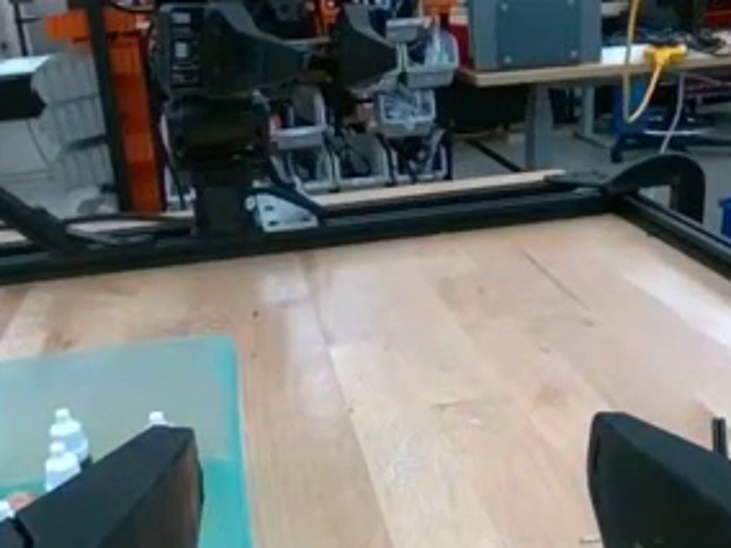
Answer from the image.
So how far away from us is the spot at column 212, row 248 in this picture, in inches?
roughly 28.7 in
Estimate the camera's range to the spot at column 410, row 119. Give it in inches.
roughly 91.3 in
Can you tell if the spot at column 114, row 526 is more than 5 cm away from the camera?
yes
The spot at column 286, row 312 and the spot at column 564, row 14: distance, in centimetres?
roughly 190.4 cm
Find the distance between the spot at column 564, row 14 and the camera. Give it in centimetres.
roughly 226.7 cm
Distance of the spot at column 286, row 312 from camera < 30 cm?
no
